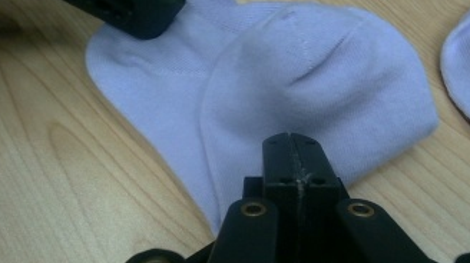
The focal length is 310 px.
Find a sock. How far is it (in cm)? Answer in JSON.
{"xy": [317, 75], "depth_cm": 10.5}
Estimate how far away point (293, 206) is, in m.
0.076
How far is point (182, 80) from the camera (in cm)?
12.5
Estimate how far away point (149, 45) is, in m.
0.127
